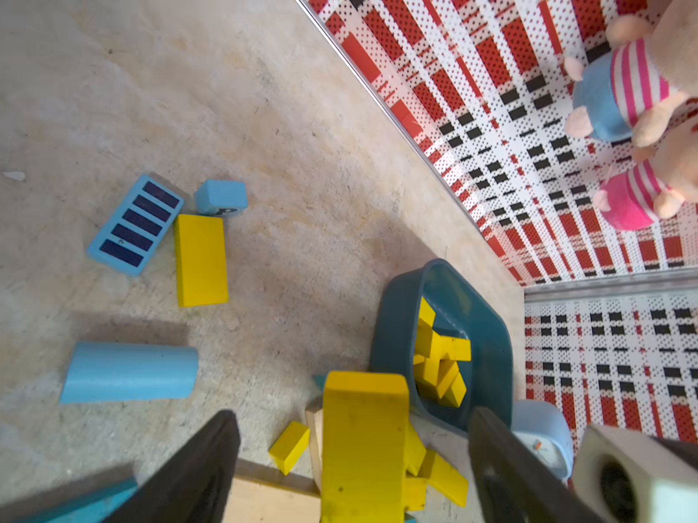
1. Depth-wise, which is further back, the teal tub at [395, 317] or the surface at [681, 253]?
the surface at [681, 253]
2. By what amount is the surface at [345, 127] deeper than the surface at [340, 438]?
10.6 inches
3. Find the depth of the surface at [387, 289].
14.0 inches
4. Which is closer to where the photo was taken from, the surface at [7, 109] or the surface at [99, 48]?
the surface at [7, 109]
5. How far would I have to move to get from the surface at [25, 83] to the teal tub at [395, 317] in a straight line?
12.5 inches
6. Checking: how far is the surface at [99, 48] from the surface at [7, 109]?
2.7 inches
